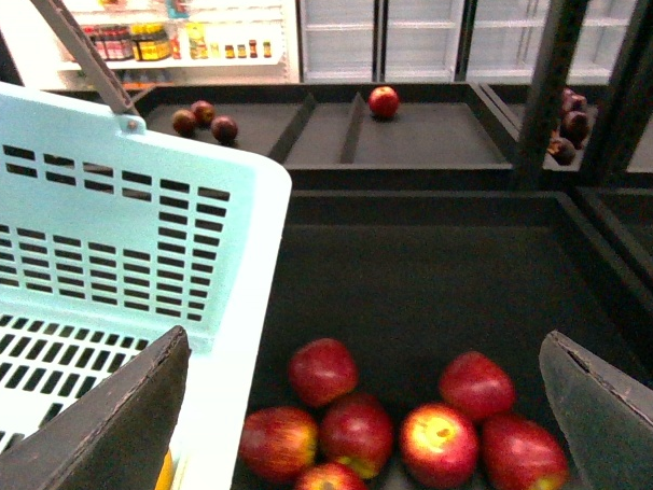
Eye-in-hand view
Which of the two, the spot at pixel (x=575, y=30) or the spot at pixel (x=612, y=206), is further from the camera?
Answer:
The spot at pixel (x=612, y=206).
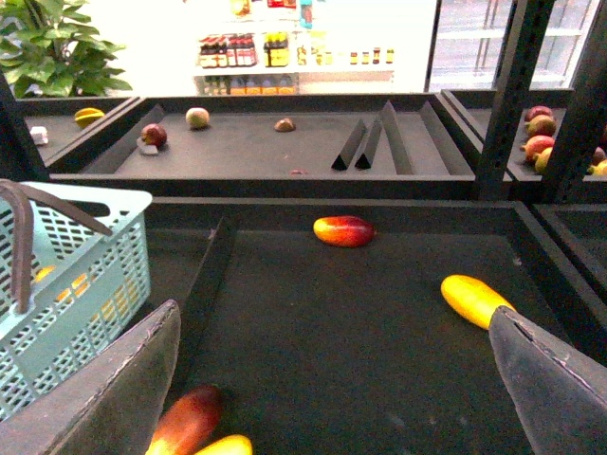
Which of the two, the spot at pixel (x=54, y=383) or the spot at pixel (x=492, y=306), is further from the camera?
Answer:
The spot at pixel (x=492, y=306).
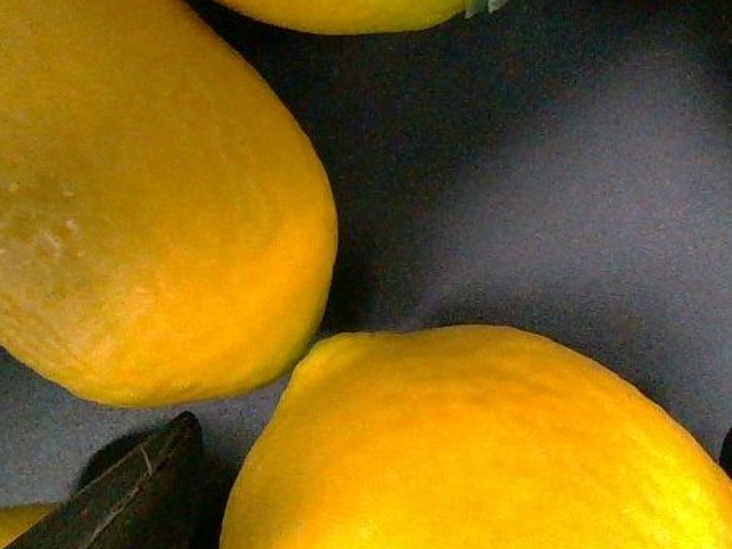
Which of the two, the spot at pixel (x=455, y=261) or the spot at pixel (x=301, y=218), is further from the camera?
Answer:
The spot at pixel (x=455, y=261).
